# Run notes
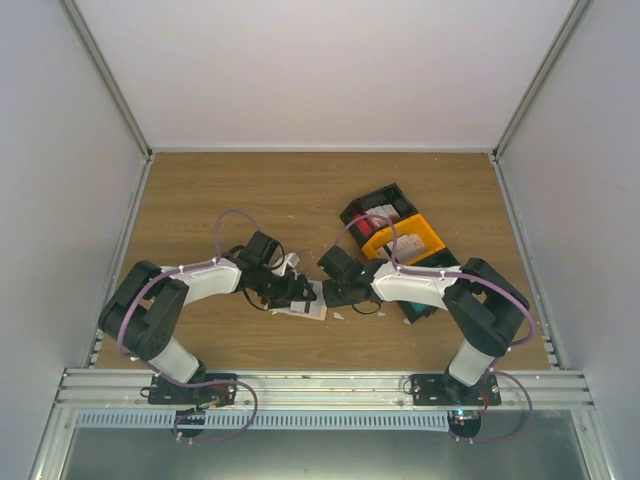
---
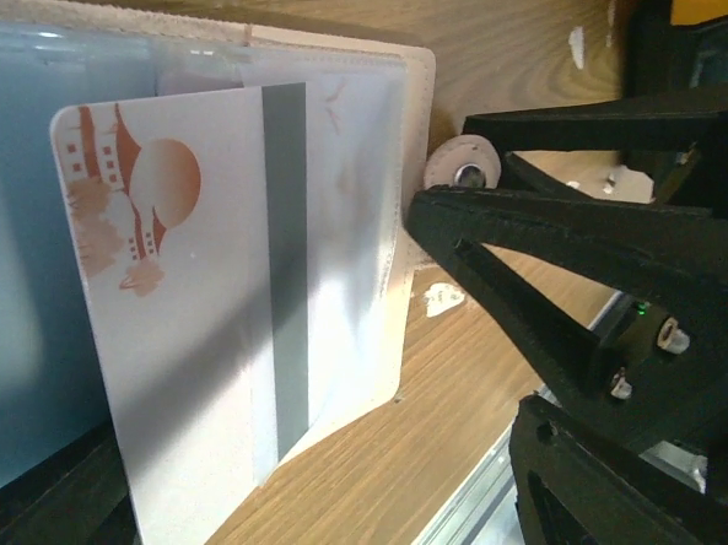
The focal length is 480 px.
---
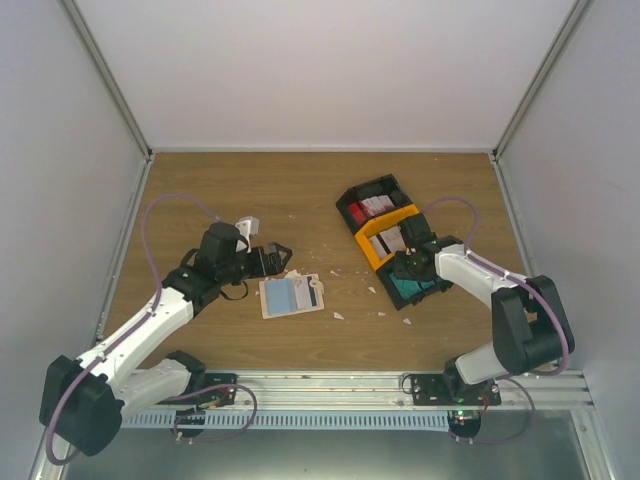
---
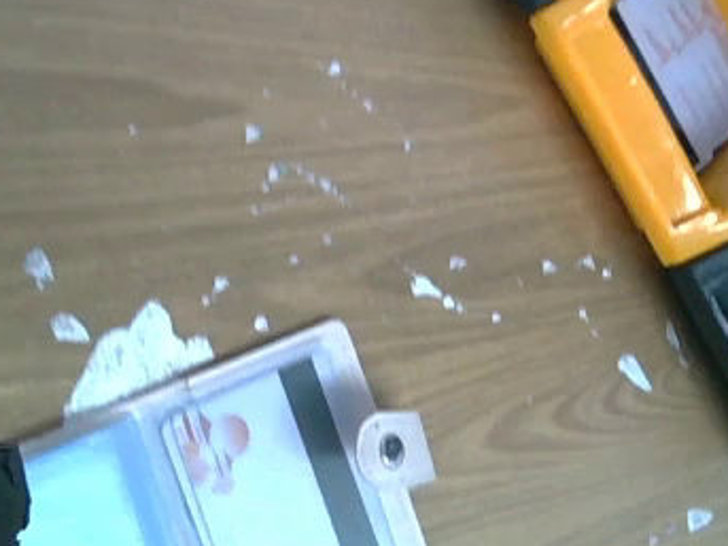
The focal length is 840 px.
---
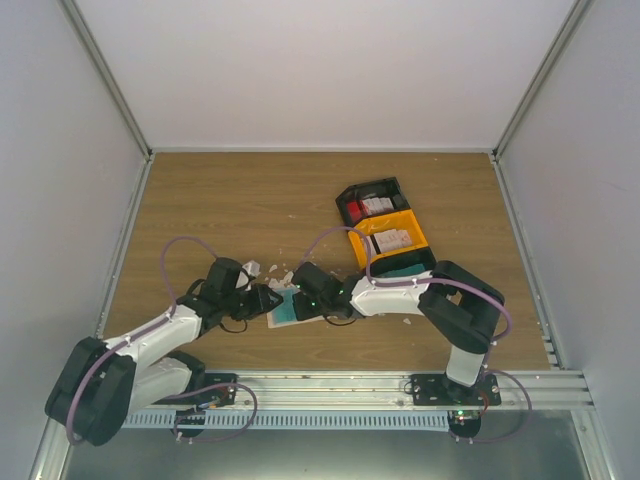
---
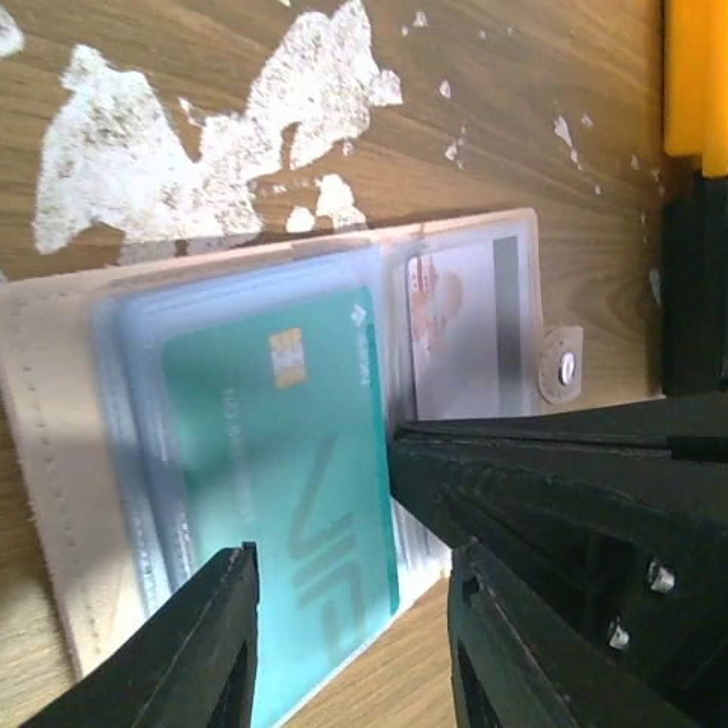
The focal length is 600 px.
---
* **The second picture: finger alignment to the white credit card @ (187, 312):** 1.0 inches left, 1.1 inches up
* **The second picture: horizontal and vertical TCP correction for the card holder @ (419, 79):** 0.8 inches right, 2.3 inches up
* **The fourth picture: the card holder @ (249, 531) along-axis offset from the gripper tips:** 4.0 inches
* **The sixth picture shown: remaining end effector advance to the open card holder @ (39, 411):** 0.3 inches
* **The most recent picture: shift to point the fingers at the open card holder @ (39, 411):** 1.9 inches left, 1.0 inches up
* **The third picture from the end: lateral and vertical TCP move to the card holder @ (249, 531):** 1.7 inches left, 4.6 inches down
